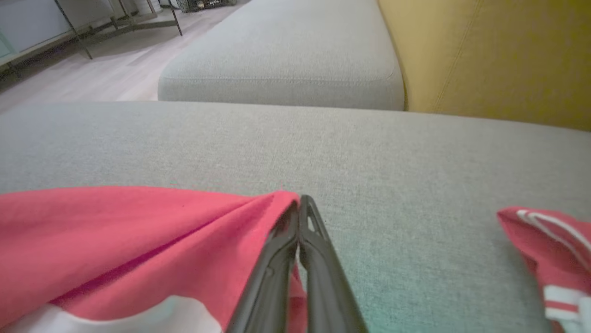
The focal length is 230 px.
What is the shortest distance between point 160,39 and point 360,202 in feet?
8.031

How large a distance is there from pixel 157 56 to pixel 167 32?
2.089 feet

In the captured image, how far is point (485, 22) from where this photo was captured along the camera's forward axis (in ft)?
0.963

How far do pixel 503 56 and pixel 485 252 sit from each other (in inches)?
12.91

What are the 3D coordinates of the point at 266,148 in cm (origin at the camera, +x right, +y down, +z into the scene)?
(-3.0, -3.7, 23.2)

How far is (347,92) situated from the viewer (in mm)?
440

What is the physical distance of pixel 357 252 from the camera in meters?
0.150

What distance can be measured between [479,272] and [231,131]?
254 millimetres

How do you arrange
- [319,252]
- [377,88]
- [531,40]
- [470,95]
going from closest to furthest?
[319,252] → [531,40] → [470,95] → [377,88]

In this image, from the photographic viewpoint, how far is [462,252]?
0.147 meters

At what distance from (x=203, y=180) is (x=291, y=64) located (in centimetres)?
35.7

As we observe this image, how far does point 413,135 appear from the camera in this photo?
24.4 cm

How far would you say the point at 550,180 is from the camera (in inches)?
7.50

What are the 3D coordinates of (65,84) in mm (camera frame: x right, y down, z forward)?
(-1476, -640, 1384)

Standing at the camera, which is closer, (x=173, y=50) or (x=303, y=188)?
(x=303, y=188)

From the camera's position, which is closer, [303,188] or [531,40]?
[303,188]

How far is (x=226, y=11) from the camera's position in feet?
8.069

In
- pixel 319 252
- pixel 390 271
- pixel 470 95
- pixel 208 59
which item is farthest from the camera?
pixel 208 59

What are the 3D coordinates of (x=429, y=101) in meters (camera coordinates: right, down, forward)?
(0.243, -0.151, 0.411)

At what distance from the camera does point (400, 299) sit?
0.130 m

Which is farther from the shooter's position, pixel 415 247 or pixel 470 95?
pixel 470 95

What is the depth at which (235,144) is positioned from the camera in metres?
0.241

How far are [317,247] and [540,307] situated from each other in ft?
0.495
